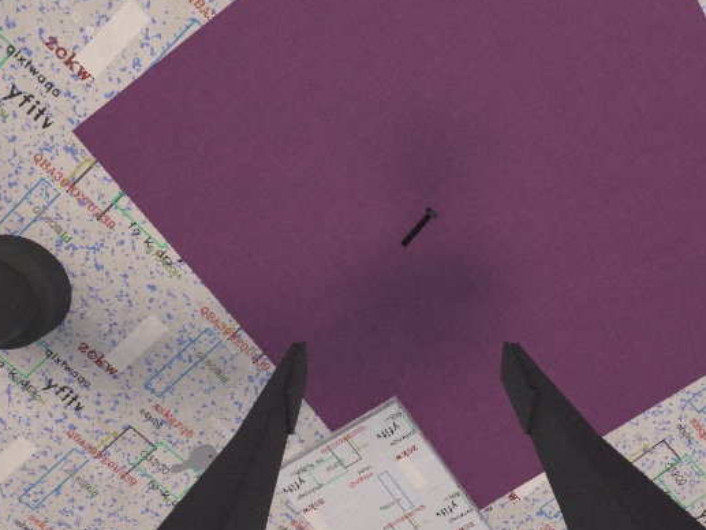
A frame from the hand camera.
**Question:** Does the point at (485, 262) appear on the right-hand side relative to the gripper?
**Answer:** yes

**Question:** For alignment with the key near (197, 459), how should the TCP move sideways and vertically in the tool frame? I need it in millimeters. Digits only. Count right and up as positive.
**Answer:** [-172, -213]

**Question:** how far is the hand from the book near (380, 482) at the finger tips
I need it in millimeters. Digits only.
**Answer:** 282

